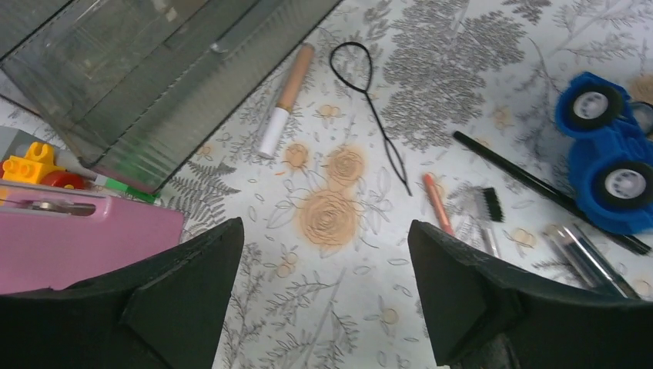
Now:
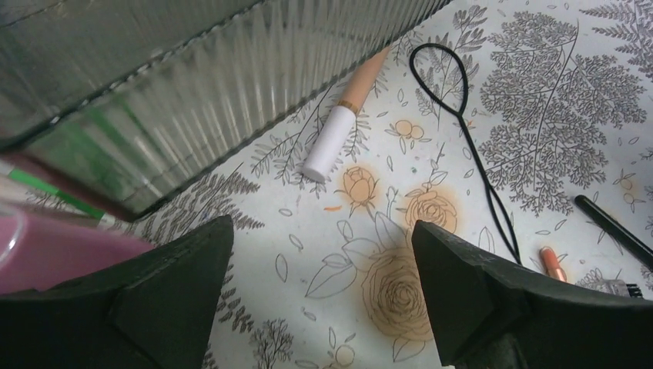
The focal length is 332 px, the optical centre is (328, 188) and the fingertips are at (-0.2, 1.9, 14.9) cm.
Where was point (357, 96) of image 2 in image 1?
[287, 98]
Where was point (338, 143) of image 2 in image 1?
[276, 132]
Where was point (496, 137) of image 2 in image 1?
[394, 102]
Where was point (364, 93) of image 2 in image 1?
[293, 94]
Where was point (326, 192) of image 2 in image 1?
[275, 164]
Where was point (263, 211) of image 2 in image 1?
[239, 182]
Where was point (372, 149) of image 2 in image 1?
[304, 130]
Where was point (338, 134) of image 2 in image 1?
[275, 127]
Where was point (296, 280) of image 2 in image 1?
[261, 220]
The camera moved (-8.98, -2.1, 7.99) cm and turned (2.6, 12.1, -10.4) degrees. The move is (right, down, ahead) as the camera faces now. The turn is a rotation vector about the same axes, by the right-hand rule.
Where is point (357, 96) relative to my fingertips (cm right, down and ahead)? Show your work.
Same point in image 1: (287, 98)
Lens distortion: small
Corrected for the turn = (287, 98) rotated by (-2.6, -12.1, 10.4) degrees = (231, 98)
Parallax in x = 231 - 357 = -126 px
Pixels from centre = 231 - 328 = -97 px
Depth = (focal length × move right - pixels from centre × move ahead) / parallax = (332 × (-8.98) - (-97) × 7.99) / (-126) = (-2981.36 - (-775.03)) / (-126) = -2206.33 / (-126) = 17.5 cm
Right of the camera = (x - centre x) × depth / focal length = (357 - 328) × 17.5 / 332 = 1.5 cm
Down from the camera = (y - centre y) × depth / focal length = (96 - 188) × 17.5 / 332 = -4.8 cm
From the fingertips = (right, down, depth) - fingertips = (1.5, -4.8, 17.5) - (-0.2, 1.9, 14.9) = (1.7, -6.7, 2.6) cm
If I closed now, would that point be between the fingertips? no
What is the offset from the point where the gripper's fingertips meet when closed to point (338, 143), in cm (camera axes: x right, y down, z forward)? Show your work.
Same point in image 1: (276, 132)
Lens distortion: small
Corrected for the turn = (276, 132) rotated by (-2.6, -12.1, 10.4) degrees = (212, 129)
Parallax in x = 212 - 338 = -126 px
Pixels from centre = 212 - 328 = -116 px
Depth = (focal length × move right - pixels from centre × move ahead) / parallax = (332 × (-8.98) - (-116) × 7.99) / (-126) = (-2981.36 - (-926.84)) / (-126) = -2054.52 / (-126) = 16.3 cm
Right of the camera = (x - centre x) × depth / focal length = (338 - 328) × 16.3 / 332 = 0.5 cm
Down from the camera = (y - centre y) × depth / focal length = (143 - 188) × 16.3 / 332 = -2.2 cm
From the fingertips = (right, down, depth) - fingertips = (0.5, -2.2, 16.3) - (-0.2, 1.9, 14.9) = (0.7, -4.1, 1.4) cm
If I closed now, would that point be between the fingertips? no
